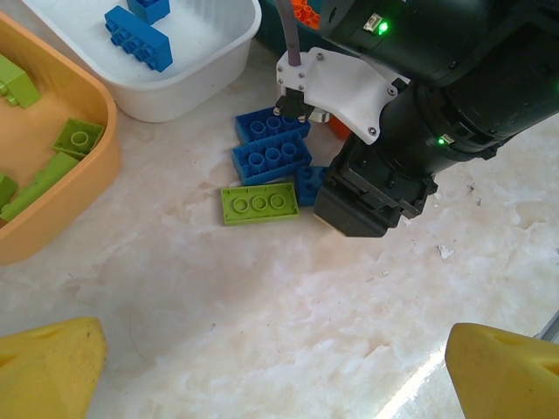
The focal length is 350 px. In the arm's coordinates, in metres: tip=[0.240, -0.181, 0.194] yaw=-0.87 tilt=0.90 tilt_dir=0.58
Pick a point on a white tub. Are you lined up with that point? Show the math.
White tub: pixel (210, 32)
Where the gripper would land, going straight down: (238, 359)
Offset right in the picture ≈ -0.049 m
Offset up in the picture ≈ 0.327 m
Picture right, in the arm's axes = (cos(yaw), sin(yaw)) = (cos(-0.87), sin(-0.87)) = (0.645, -0.764)
Picture up, in the arm's axes = (-sin(yaw), cos(yaw)) = (0.764, 0.645)
Move = offset right × picture right + offset up × picture up = -0.049 × (0.645, -0.764) + 0.327 × (0.764, 0.645) = (0.218, 0.248) m
New position = tip + move = (0.240, -0.181) + (0.218, 0.248) = (0.458, 0.067) m
Distance to move = √(0.218² + 0.248²) = 0.330 m
Lined up (within 0.02 m)? 0.330 ≥ 0.02, so no
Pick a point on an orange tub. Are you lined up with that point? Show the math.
Orange tub: pixel (72, 95)
Where the gripper would land, going straight down: (238, 359)
Offset right in the picture ≈ -0.155 m
Offset up in the picture ≈ 0.204 m
Picture right, in the arm's axes = (cos(yaw), sin(yaw)) = (cos(-0.87), sin(-0.87)) = (0.645, -0.764)
Picture up, in the arm's axes = (-sin(yaw), cos(yaw)) = (0.764, 0.645)
Move = offset right × picture right + offset up × picture up = -0.155 × (0.645, -0.764) + 0.204 × (0.764, 0.645) = (0.056, 0.250) m
New position = tip + move = (0.240, -0.181) + (0.056, 0.250) = (0.296, 0.069) m
Distance to move = √(0.056² + 0.250²) = 0.256 m
Lined up (within 0.02 m)? 0.256 ≥ 0.02, so no
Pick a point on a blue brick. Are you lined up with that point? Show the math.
Blue brick: pixel (142, 41)
Where the gripper would land, going straight down: (238, 359)
Offset right in the picture ≈ -0.107 m
Offset up in the picture ≈ 0.271 m
Picture right, in the arm's axes = (cos(yaw), sin(yaw)) = (cos(-0.87), sin(-0.87)) = (0.645, -0.764)
Picture up, in the arm's axes = (-sin(yaw), cos(yaw)) = (0.764, 0.645)
Move = offset right × picture right + offset up × picture up = -0.107 × (0.645, -0.764) + 0.271 × (0.764, 0.645) = (0.138, 0.257) m
New position = tip + move = (0.240, -0.181) + (0.138, 0.257) = (0.378, 0.076) m
Distance to move = √(0.138² + 0.257²) = 0.292 m
Lined up (within 0.02 m)? 0.292 ≥ 0.02, so no
